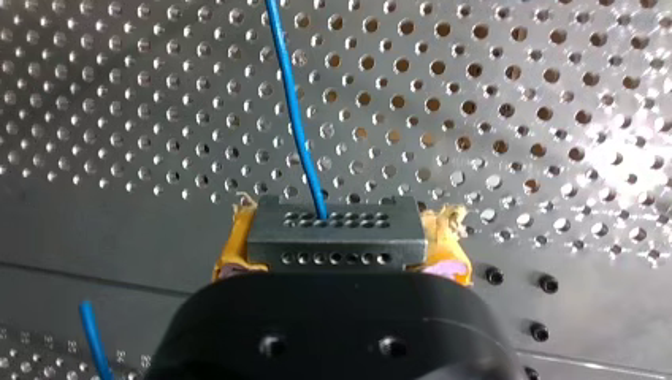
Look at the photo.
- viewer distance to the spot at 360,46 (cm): 27.2
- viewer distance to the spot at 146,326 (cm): 33.7
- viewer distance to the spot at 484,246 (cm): 28.1
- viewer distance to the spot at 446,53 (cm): 26.4
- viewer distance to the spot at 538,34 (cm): 25.4
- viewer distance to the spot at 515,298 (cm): 28.3
